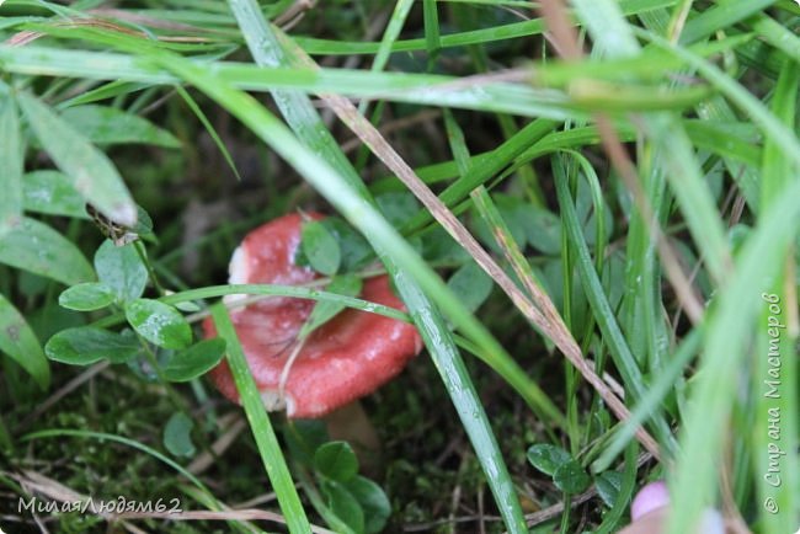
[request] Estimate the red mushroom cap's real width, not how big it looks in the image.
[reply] The red mushroom cap: about 5.9 cm.
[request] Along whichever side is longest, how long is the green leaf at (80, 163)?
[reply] Roughly 4.0 cm at its longest.
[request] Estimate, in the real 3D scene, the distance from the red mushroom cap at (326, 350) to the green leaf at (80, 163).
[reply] It's about 13.3 cm.
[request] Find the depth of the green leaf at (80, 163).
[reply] It's 32.2 cm away.
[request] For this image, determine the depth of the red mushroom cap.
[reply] 43.4 cm, roughly.
